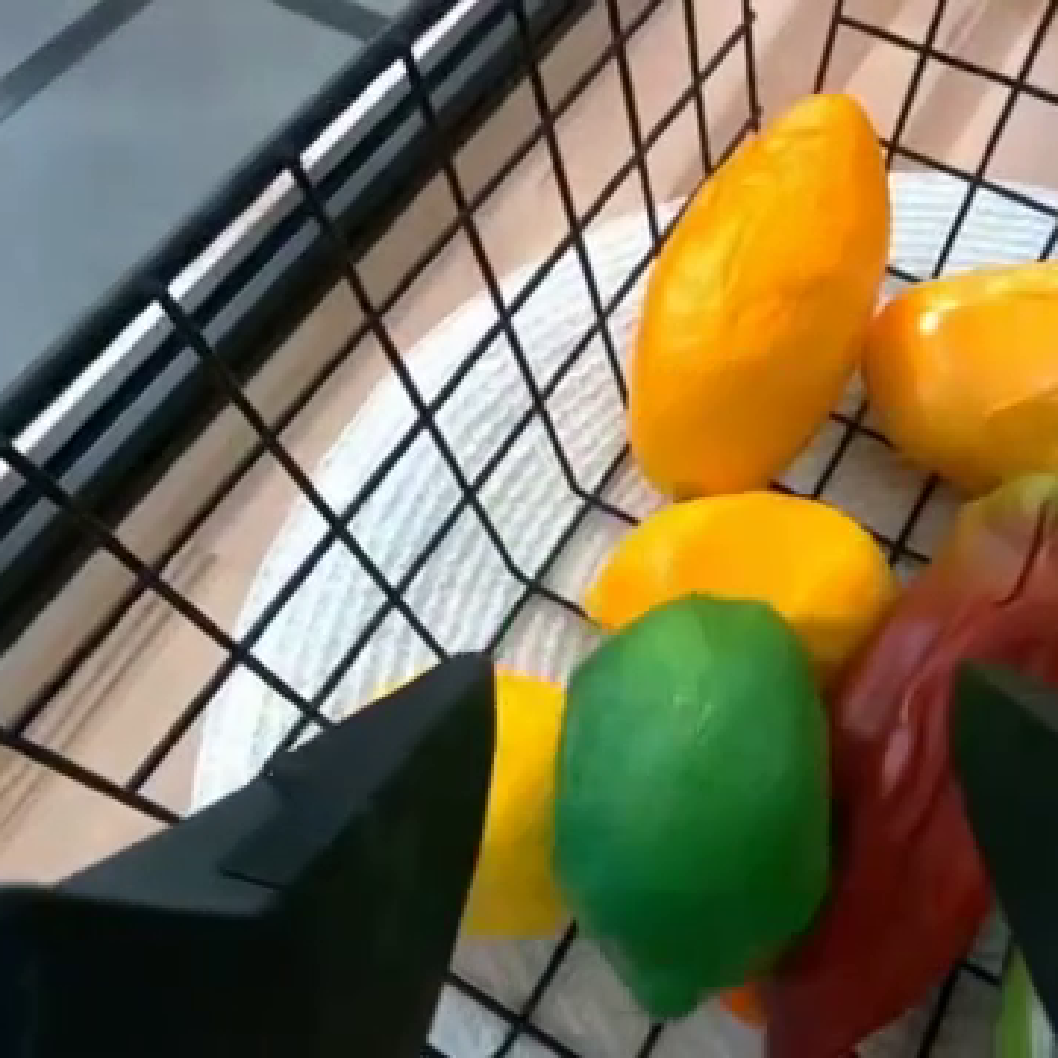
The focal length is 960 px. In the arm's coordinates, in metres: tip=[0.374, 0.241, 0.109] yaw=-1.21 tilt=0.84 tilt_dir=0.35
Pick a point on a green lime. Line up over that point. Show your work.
Green lime: pixel (695, 792)
Spot straight below the gripper: (718, 796)
Offset right in the image ≈ -0.004 m
Offset up in the image ≈ 0.000 m
Image right, in the arm's axes = (cos(yaw), sin(yaw)) = (cos(-1.21), sin(-1.21)) = (0.353, -0.936)
Image up, in the arm's axes = (-sin(yaw), cos(yaw)) = (0.936, 0.353)
Move = offset right × image right + offset up × image up = -0.004 × (0.353, -0.936) + 0.000 × (0.936, 0.353) = (-0.001, 0.004) m
Target = tip + move = (0.374, 0.241) + (-0.001, 0.004) = (0.373, 0.245) m
Distance to move = √((-0.001)² + 0.004²) = 0.004 m
Lined up already (within 0.02 m)? 0.004 < 0.02, so yes
